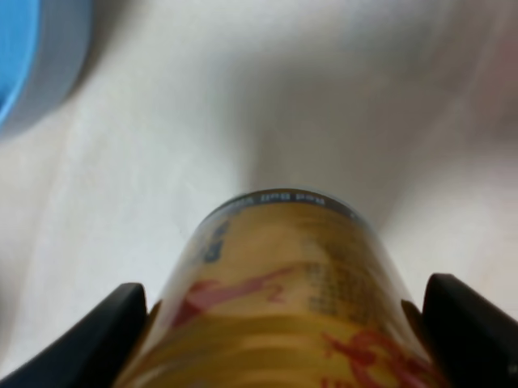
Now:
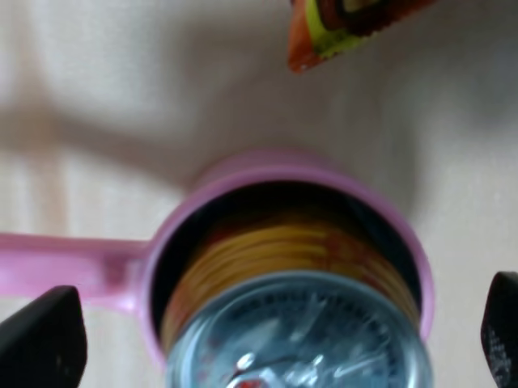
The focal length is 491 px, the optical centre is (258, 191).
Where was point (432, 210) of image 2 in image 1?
out of view
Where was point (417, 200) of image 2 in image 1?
out of view
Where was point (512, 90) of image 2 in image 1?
out of view
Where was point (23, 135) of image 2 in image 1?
out of view
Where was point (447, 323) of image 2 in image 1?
out of view
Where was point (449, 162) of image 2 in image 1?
out of view
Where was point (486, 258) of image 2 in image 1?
out of view
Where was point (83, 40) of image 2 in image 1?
out of view
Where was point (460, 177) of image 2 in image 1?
out of view
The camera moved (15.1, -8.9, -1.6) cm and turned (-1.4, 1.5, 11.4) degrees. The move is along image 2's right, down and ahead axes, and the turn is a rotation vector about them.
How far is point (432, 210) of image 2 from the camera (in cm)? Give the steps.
Match in image 1: out of view, so can't triangulate
Depth ≈ 19.3 cm
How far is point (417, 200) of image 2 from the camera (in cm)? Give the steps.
Match in image 1: out of view, so can't triangulate
Depth ≈ 19.2 cm
